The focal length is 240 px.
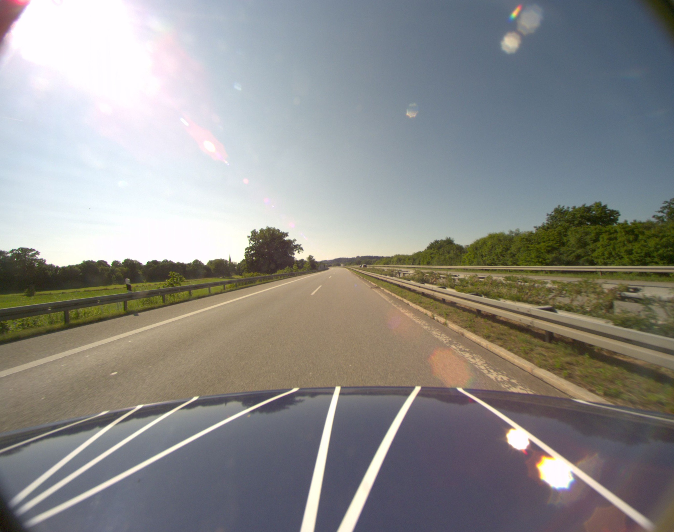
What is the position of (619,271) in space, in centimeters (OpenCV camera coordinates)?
(1633, 17, 1373)

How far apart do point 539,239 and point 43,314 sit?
104ft

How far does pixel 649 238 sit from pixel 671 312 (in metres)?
19.0

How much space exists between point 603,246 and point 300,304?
21.6 meters

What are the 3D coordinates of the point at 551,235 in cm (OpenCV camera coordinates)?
(1924, -295, 2139)

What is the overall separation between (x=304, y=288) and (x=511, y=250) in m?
23.7

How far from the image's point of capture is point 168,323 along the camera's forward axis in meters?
7.38

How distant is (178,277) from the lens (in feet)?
77.5

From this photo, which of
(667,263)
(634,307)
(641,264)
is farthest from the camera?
(641,264)

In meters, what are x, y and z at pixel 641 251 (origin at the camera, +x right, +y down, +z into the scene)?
(18.47, -1.06, 14.41)

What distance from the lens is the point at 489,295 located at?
6.13 m

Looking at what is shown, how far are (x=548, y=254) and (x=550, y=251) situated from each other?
90cm

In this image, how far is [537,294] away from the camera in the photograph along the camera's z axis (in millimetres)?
5095

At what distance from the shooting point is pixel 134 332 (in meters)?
6.46

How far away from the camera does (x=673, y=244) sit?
1363 centimetres

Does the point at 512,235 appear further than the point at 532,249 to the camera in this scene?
Yes

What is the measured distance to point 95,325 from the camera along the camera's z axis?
7.40 m

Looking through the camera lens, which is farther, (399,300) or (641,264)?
(641,264)

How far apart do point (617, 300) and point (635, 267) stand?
59.6 ft

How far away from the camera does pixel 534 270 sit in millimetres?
22085

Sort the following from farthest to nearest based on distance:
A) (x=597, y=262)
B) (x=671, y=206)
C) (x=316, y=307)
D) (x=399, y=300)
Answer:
1. (x=671, y=206)
2. (x=597, y=262)
3. (x=399, y=300)
4. (x=316, y=307)

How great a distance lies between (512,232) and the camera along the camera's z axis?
1125 inches

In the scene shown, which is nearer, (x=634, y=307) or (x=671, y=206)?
(x=634, y=307)
